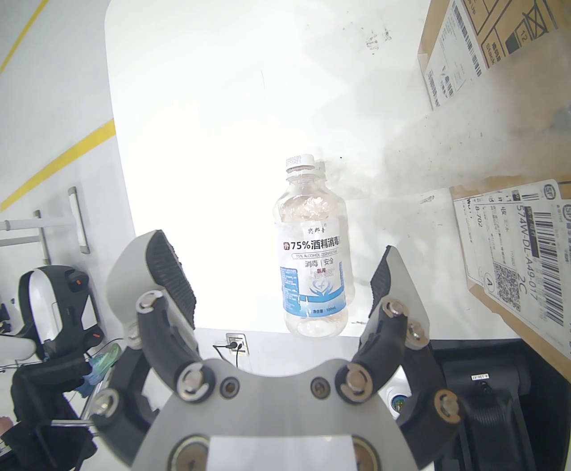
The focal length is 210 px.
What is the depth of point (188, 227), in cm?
31.6
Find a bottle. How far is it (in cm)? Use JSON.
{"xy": [312, 244], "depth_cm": 19.2}
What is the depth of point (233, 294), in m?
0.304
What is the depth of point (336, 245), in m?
0.197
